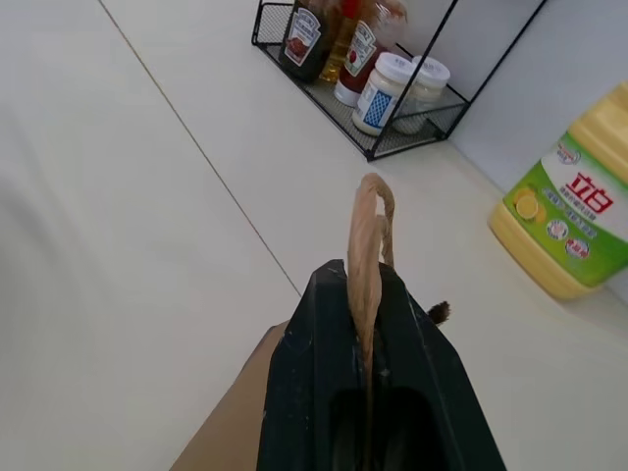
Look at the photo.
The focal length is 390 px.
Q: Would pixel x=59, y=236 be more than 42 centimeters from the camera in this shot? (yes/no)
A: no
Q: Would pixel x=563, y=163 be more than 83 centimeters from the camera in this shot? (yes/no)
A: no
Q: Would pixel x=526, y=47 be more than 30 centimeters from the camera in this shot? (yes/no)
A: yes
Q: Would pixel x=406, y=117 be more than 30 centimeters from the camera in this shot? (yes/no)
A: yes
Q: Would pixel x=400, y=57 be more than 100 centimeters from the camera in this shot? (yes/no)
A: no
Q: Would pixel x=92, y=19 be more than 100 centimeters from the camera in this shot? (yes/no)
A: no
